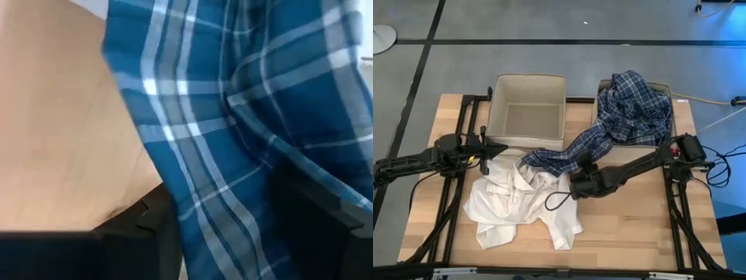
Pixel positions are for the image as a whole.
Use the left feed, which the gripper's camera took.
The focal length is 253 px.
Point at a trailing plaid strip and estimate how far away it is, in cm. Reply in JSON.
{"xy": [237, 155], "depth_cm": 10.2}
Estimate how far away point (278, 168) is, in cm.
10.2
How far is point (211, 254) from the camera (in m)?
0.09
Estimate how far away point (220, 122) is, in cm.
10.1
